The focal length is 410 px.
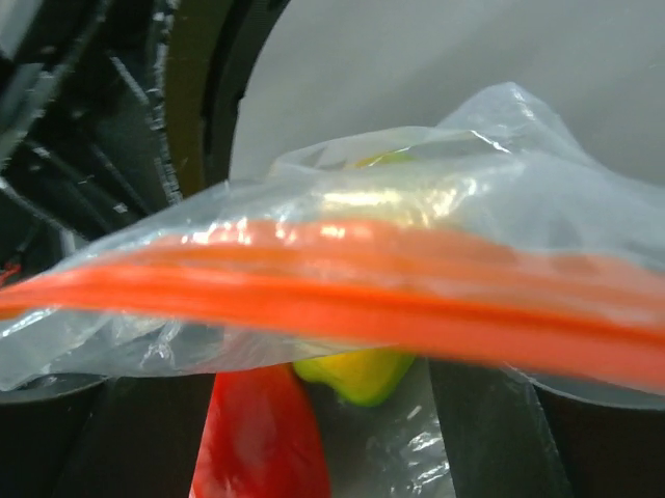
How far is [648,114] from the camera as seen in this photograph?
0.644 feet

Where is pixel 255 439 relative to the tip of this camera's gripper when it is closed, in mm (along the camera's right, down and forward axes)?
(-27, 54, 12)

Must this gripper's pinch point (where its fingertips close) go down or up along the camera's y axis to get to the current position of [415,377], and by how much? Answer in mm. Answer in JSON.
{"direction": "down", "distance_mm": 36}

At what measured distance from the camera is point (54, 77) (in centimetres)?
9.8

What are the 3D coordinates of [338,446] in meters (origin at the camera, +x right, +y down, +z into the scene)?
(0.003, 0.087, 0.182)

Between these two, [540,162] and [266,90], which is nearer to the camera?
[540,162]

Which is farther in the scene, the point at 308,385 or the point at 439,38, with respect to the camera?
the point at 439,38

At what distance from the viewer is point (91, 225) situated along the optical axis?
0.446 ft

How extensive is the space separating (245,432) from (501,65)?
24.6 cm

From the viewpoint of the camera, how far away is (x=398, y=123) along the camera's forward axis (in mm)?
257

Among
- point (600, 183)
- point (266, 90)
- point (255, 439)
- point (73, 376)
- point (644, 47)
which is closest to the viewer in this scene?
point (73, 376)

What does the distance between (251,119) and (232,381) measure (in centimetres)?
22.1

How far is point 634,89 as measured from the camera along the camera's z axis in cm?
20.5

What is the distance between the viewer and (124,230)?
142 mm

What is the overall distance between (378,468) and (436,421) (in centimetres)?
3.2

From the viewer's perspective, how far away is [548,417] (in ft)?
0.214

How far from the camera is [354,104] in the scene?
28.0 centimetres

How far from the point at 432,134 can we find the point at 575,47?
94mm

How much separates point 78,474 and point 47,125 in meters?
0.092

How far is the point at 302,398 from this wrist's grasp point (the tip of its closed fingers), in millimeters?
60

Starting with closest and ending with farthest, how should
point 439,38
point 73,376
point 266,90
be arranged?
point 73,376 < point 439,38 < point 266,90

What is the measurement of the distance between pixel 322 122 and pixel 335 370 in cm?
18.1

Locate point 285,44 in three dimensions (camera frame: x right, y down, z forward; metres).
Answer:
(-0.041, -0.181, 0.350)

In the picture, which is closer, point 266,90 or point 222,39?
point 222,39

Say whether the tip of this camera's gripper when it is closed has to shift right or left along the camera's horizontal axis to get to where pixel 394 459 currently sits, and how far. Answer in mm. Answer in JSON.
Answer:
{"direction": "right", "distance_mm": 30}

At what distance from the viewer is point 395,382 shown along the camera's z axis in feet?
0.582

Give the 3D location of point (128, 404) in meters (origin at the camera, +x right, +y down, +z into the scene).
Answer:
(-0.040, 0.029, 0.078)
